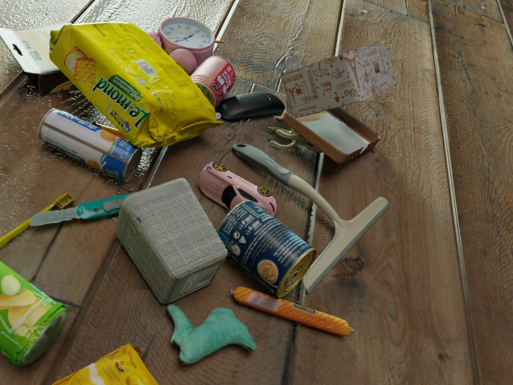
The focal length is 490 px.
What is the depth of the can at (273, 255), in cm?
62.4
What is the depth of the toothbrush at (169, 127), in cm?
76.7
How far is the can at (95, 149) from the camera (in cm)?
67.9
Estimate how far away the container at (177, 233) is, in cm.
59.1
